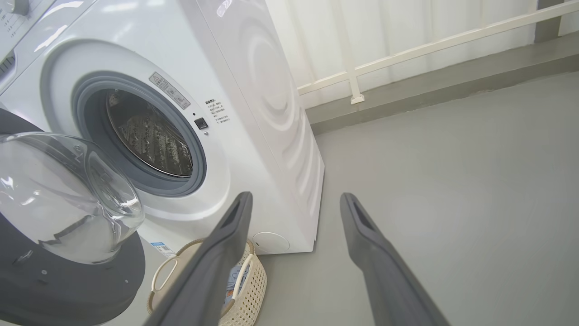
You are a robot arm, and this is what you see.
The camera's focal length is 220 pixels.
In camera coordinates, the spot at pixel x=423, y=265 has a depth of 51.9 centimetres.
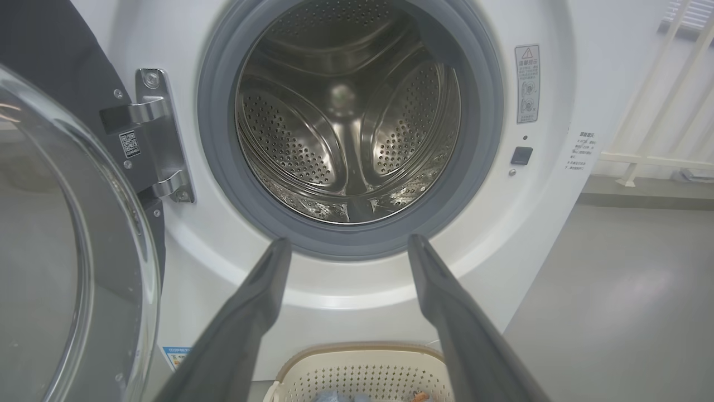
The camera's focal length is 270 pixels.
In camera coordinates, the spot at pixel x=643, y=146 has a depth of 132.5 centimetres.
